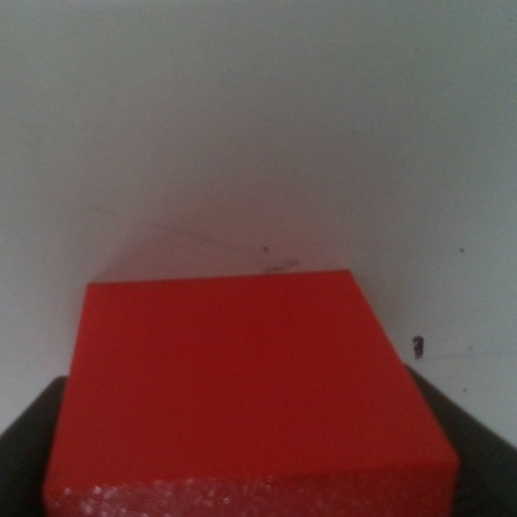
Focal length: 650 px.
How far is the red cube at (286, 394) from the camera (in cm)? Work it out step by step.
Actual size ≈ 4.9 cm
Opposite edges: (65, 394), (418, 394)
Apparent size = 418 - 65 = 353 px
Distance from the camera = focal length × actual size / apparent size = 650 × 4.9 / 353 = 9.0 cm
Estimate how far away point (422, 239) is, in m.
0.117
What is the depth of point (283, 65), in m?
0.101
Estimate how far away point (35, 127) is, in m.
0.101
